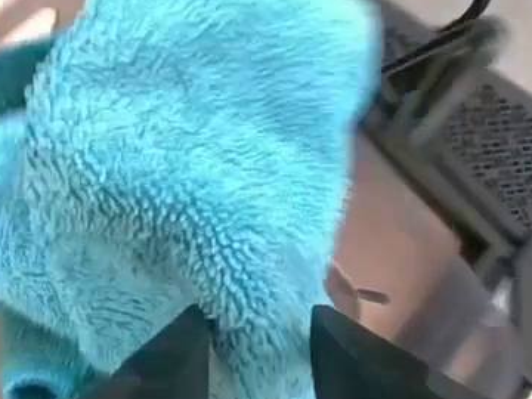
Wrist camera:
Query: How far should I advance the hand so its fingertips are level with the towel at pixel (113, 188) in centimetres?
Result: approximately 1.1 centimeters
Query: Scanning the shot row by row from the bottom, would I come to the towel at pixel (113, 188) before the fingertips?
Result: no
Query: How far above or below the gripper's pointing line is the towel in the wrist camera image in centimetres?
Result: up 2.9 centimeters
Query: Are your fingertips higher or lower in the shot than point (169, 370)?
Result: higher
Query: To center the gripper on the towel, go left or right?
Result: left
